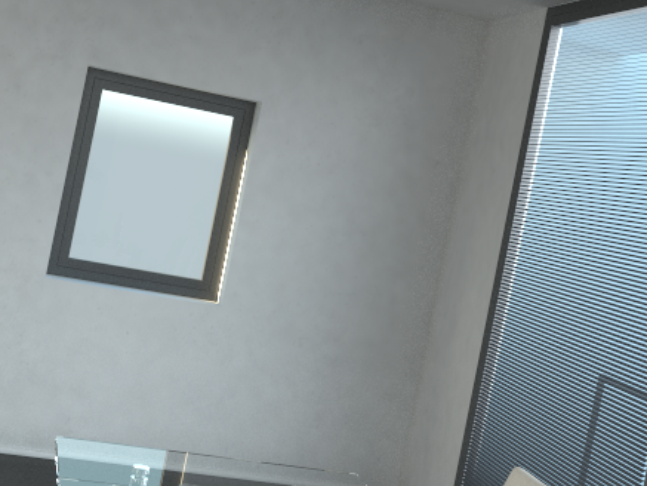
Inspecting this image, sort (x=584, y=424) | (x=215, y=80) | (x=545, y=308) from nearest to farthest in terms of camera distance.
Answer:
(x=584, y=424)
(x=545, y=308)
(x=215, y=80)

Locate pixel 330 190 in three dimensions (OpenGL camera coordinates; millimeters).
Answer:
(43, 284, -7115)

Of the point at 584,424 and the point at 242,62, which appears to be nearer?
the point at 584,424

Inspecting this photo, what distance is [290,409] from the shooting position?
282 inches

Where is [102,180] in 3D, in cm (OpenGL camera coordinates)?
(-115, 33, -708)

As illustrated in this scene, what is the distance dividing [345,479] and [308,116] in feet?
10.6

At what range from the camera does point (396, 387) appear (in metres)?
7.28

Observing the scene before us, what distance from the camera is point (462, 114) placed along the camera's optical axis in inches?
285

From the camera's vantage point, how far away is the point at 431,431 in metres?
6.91

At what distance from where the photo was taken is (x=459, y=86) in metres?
7.22

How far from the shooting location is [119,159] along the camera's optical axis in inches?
279

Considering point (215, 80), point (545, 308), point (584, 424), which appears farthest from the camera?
point (215, 80)

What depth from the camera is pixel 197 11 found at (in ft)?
22.6

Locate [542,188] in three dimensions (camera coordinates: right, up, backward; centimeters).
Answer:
(102, 25, -603)

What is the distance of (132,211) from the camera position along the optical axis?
7127 millimetres

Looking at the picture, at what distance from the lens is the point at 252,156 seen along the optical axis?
701cm

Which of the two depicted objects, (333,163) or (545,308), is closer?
(545,308)

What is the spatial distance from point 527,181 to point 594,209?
33.1 inches

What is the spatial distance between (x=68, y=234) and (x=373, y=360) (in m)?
1.75

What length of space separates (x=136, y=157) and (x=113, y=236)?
0.43m

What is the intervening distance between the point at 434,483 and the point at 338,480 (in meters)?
2.70

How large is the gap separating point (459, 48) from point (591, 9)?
1.48 meters
